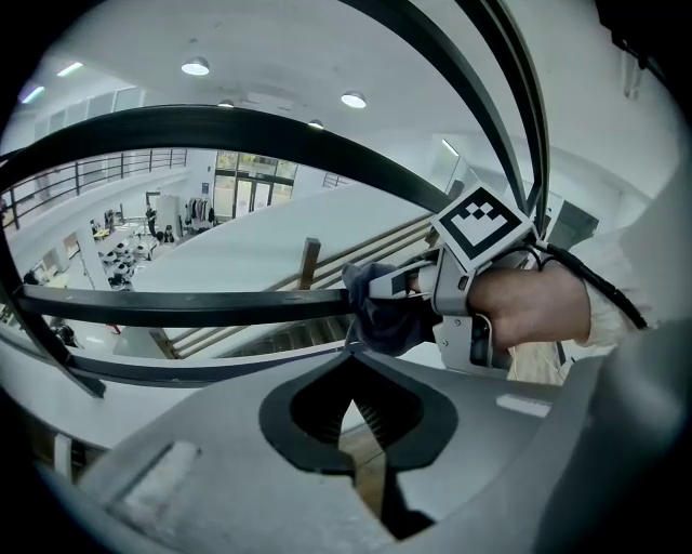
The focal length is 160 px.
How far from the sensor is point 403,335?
0.630ft

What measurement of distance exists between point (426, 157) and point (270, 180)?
6.23 meters

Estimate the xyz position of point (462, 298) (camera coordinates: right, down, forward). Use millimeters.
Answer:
(92, 22, 113)

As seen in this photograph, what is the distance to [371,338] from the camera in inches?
8.17

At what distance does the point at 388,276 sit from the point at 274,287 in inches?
74.48

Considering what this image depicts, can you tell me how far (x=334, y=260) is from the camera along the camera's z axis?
77.55 inches

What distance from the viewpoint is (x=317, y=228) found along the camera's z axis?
170.4 centimetres

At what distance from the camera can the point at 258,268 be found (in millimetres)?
1658

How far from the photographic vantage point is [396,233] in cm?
214.9

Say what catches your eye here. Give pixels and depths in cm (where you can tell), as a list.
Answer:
- cloth [384,314]: 19.9 cm
- rail [184,306]

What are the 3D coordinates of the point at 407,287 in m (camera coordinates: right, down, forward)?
(0.065, 0.018, 0.171)

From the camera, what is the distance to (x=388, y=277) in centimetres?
18.9

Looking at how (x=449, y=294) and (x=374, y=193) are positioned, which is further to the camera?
(x=374, y=193)

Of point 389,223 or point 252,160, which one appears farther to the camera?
point 252,160

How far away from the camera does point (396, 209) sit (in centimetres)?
196.5

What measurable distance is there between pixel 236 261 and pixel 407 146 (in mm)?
3998

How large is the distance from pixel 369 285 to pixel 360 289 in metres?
0.01

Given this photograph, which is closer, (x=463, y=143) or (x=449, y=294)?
(x=449, y=294)
